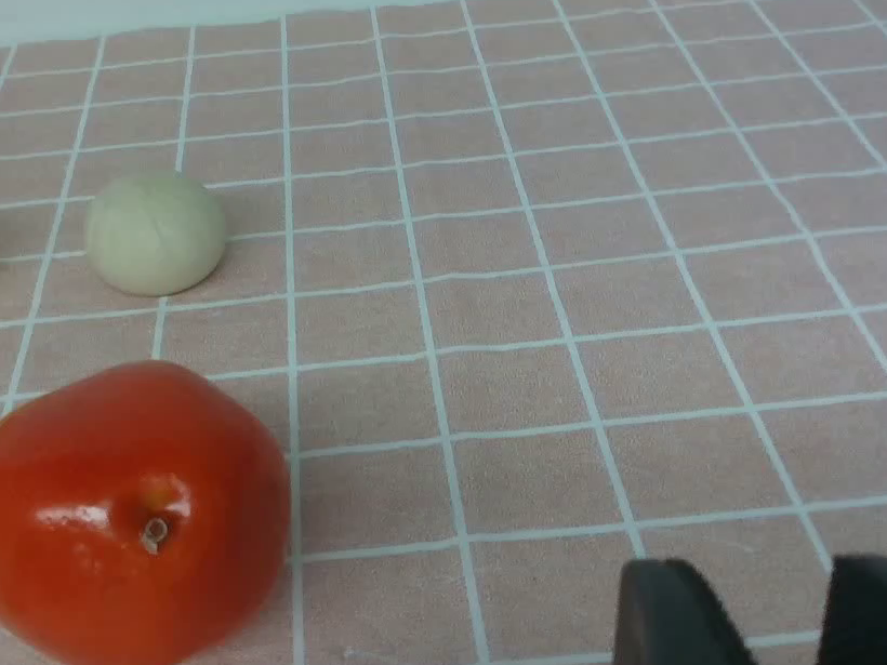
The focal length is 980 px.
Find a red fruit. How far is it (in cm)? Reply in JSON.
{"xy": [130, 519], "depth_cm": 21.2}
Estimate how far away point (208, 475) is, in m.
0.220
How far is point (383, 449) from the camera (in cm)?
30.9
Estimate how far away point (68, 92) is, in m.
0.493
